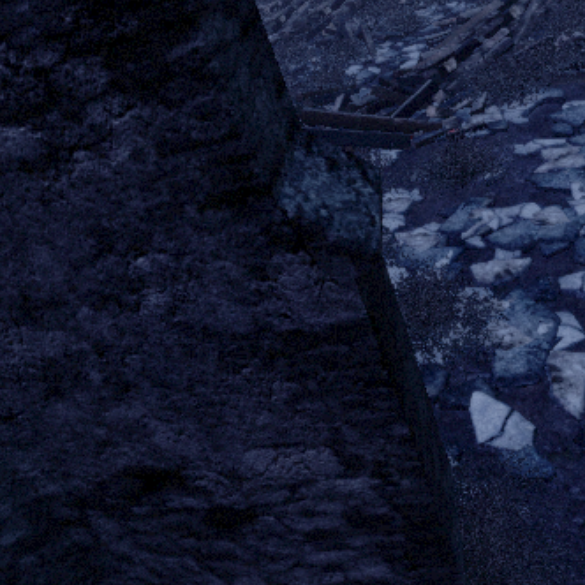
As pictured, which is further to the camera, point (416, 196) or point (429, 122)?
point (429, 122)

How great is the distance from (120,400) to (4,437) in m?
0.60

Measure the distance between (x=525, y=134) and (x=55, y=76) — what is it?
6.35 m

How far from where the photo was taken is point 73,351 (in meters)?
2.17

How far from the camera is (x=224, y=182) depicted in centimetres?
169

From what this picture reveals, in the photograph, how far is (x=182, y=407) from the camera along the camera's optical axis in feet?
7.55

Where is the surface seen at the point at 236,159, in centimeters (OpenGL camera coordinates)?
(-16, 40, -164)

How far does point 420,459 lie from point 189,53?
178 cm

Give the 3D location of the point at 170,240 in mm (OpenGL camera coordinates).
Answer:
(-395, 179, -1834)

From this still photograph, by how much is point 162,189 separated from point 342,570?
6.69 ft

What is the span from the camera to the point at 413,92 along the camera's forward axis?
8225 mm

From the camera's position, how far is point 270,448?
240cm

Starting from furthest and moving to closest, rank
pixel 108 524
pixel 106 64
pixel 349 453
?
pixel 108 524 → pixel 349 453 → pixel 106 64

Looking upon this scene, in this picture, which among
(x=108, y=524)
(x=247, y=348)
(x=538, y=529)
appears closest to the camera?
(x=247, y=348)

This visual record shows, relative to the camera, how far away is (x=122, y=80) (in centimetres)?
152

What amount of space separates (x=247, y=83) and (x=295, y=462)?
5.00 ft

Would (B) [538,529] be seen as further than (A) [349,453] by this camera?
Yes

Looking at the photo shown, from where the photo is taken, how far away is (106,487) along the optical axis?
267 cm

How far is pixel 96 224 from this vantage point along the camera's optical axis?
183cm

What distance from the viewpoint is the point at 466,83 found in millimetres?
8042

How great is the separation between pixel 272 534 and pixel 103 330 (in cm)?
128

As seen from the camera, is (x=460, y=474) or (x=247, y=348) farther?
(x=460, y=474)

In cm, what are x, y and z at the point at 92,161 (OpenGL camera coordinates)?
(-61, 41, -169)
